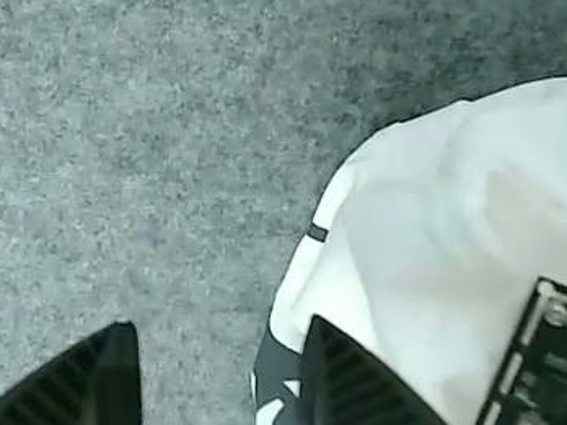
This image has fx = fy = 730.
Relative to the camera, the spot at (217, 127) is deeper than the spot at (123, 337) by 11 centimetres.
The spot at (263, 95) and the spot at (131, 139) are 4 centimetres apart.
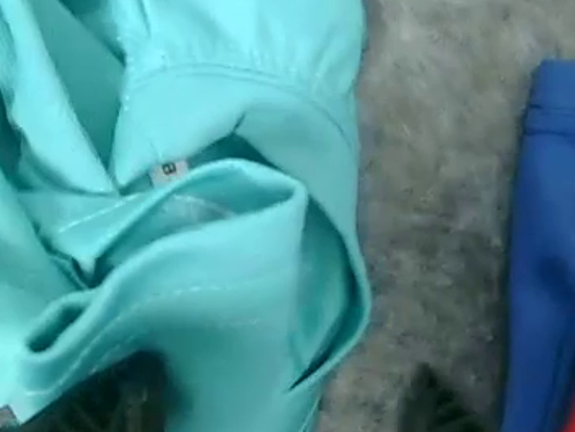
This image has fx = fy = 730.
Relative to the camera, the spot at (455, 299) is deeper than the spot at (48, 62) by 6 centimetres.
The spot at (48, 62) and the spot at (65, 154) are 2 centimetres apart.
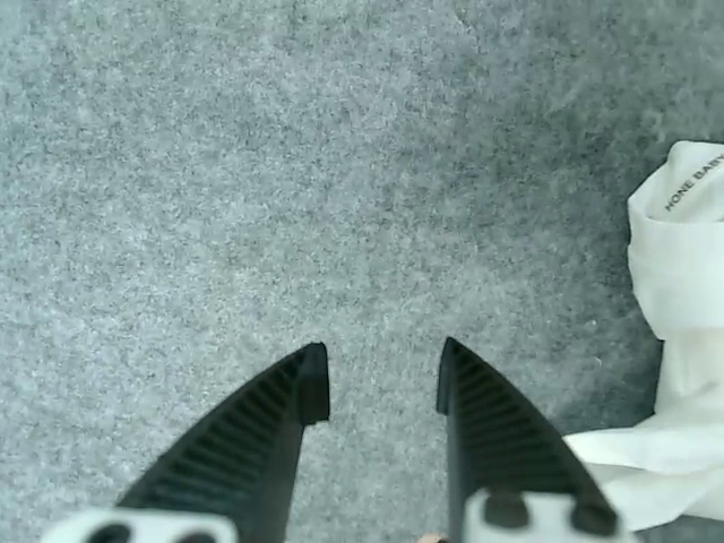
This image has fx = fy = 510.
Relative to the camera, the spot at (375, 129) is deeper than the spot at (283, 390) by 11 centimetres.
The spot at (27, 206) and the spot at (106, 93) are 6 centimetres apart.
